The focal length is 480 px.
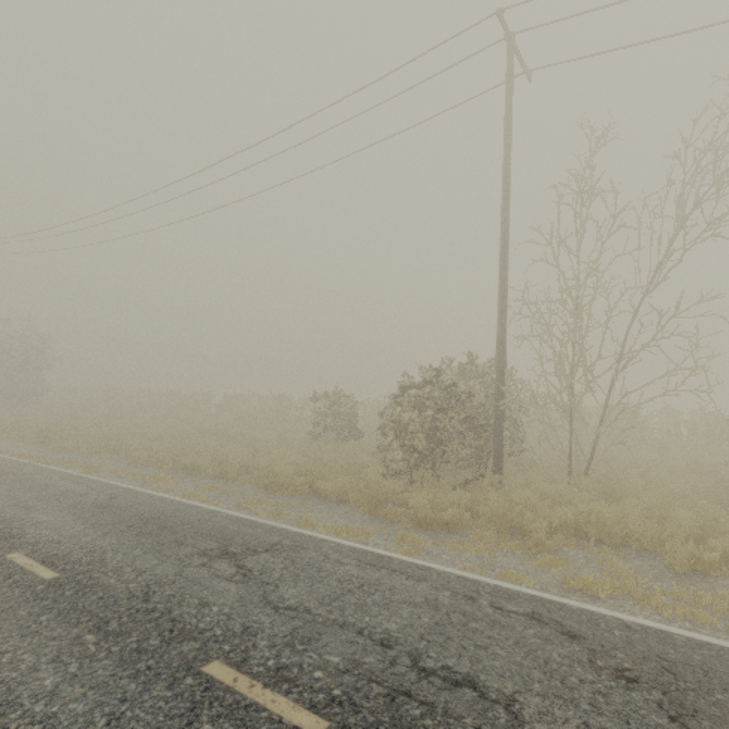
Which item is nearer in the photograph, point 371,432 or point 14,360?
point 371,432

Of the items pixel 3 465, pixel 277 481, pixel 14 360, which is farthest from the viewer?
pixel 14 360

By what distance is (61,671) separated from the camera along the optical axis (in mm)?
4563

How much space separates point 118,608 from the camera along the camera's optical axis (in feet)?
18.9

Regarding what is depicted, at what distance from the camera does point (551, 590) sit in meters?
6.54

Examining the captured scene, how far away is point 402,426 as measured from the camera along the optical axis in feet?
39.2

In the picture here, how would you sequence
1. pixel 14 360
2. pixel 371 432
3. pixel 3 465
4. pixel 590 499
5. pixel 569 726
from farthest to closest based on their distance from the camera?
pixel 14 360, pixel 371 432, pixel 3 465, pixel 590 499, pixel 569 726

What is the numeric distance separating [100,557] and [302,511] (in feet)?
13.8

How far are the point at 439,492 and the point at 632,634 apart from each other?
620 cm

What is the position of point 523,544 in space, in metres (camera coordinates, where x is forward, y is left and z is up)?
(8.42, -2.92, -3.32)

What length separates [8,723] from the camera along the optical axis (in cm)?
390

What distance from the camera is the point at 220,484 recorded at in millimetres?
13150

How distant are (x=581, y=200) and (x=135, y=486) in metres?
14.3

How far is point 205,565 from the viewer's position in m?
7.05

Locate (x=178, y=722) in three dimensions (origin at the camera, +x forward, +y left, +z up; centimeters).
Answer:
(385, 153, -298)

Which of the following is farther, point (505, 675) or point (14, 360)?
point (14, 360)

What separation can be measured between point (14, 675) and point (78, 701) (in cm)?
91

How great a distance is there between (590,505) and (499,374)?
471 cm

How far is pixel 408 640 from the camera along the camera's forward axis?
4.99m

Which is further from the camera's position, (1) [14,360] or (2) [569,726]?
(1) [14,360]

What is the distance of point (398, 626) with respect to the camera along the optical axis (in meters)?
5.28
